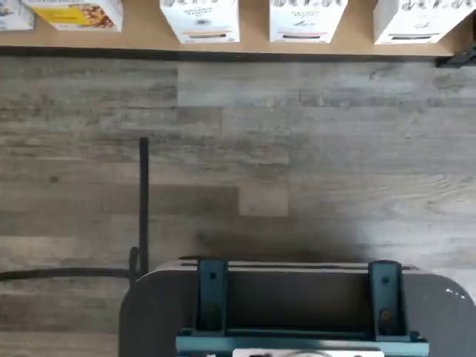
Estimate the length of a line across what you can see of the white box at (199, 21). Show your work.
True size ~ 12.2 cm
Endpoints: (168, 21), (238, 21)
Apparent size = 238 - 168 = 70 px
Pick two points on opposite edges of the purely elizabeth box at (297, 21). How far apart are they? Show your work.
True size ~ 12.1 cm
Endpoints: (269, 21), (340, 21)
Apparent size = 340 - 269 = 71 px
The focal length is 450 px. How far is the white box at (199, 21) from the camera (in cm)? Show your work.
Distance = focal length * true size / apparent size = 450 * 12.2 / 70 = 78.4 cm
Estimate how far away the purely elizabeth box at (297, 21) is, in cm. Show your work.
Distance = focal length * true size / apparent size = 450 * 12.1 / 71 = 76.7 cm
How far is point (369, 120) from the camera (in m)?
0.96
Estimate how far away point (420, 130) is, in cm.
95.4
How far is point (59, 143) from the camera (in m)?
0.99
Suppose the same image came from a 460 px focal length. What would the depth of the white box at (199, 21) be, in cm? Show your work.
Distance = focal length * true size / apparent size = 460 * 12.2 / 70 = 80.2 cm
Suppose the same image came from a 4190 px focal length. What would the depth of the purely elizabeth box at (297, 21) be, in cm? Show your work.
Distance = focal length * true size / apparent size = 4190 * 12.1 / 71 = 714.1 cm
